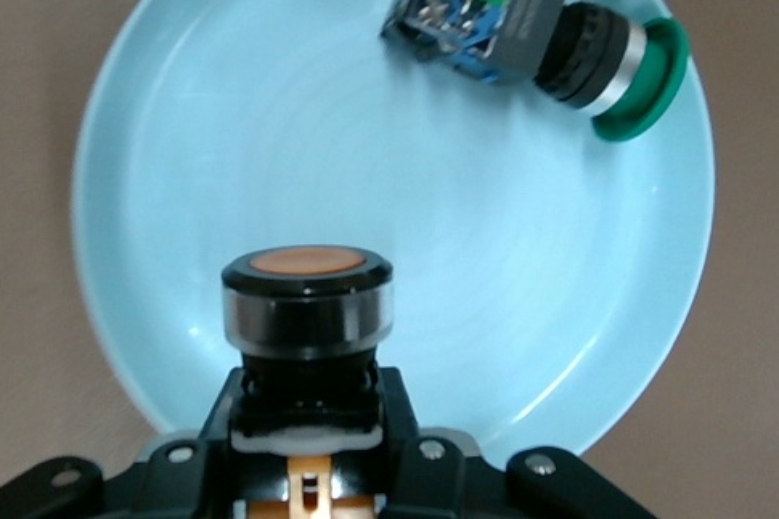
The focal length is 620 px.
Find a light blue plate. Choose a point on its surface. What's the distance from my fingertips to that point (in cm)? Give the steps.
Where the fingertips would meet: pixel (318, 403), depth ≈ 16.4 cm
Light blue plate: pixel (252, 121), depth ≈ 17.7 cm
Forward = object depth - fingertip depth = 17.7 - 16.4 = 1.3 cm
Right of the fingertips ≈ -1.9 cm
Down from the fingertips ≈ -7.5 cm
Distance = √(forward² + right² + down²) = √(1.3² + (-1.9)² + (-7.5)²) = 7.8 cm
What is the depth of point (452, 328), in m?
0.195
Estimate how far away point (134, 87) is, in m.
0.161
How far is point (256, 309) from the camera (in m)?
0.121
